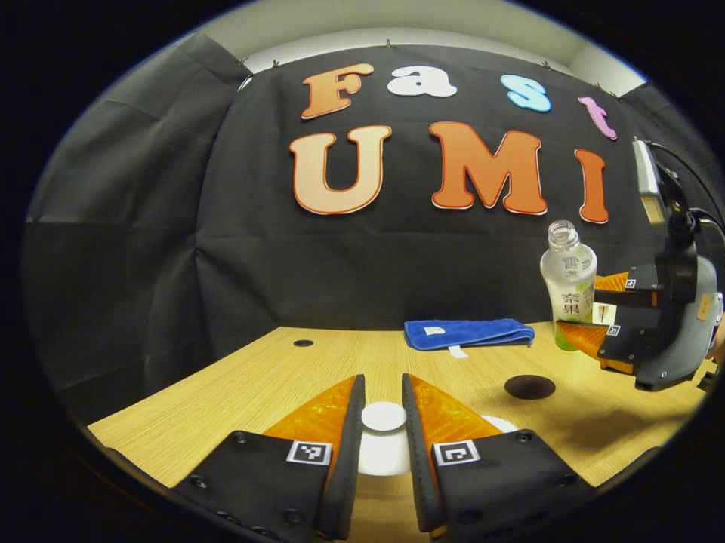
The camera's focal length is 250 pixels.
How far off is the point at (196,290) from whoever took this picture? In centimeters, please. Roughly is fine.
Answer: 65 centimeters, roughly.
Depth of the round white teacup lid at pixel (384,416) from the viewer? In centimeters, please. Roughly is fine.
Answer: Roughly 10 centimeters.
Is the point at (516,151) further away from the camera than the point at (272,419)?
Answer: yes
Estimate the camera's range to the point at (221,297). In centimeters, please. Roughly is fine.
Answer: It's 69 centimeters away.
Find the distance between the point at (277,351) and the camera. In centimeters, please. Roughly is fine.
Answer: Approximately 56 centimeters.
